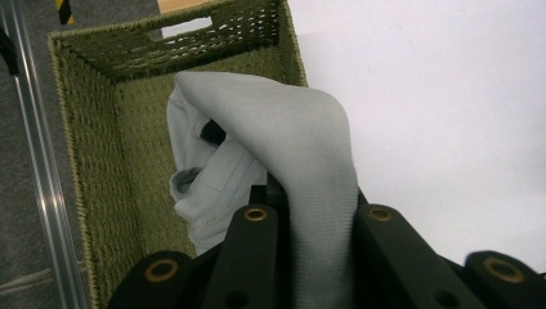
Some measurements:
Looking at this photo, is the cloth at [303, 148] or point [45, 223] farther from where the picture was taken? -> point [45, 223]
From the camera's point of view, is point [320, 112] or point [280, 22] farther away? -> point [280, 22]
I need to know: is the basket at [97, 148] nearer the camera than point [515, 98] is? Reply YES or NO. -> YES
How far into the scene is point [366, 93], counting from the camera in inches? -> 16.3
